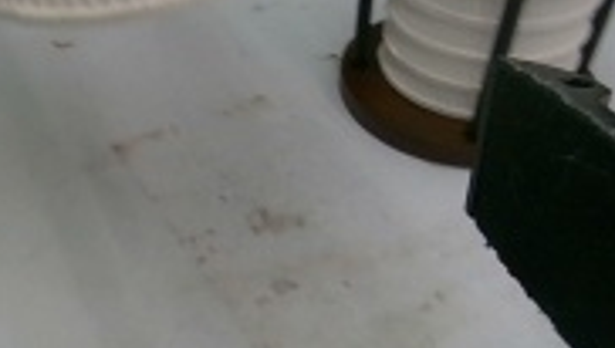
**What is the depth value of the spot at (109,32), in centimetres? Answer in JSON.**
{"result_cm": 37.3}

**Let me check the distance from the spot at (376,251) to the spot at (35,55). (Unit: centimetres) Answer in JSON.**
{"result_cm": 20.0}

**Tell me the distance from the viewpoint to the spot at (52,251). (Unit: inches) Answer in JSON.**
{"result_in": 10.2}

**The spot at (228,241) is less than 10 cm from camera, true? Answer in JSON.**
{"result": false}

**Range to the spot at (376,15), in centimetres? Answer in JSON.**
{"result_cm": 39.7}

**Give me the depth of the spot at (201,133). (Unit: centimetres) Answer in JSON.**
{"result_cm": 31.4}

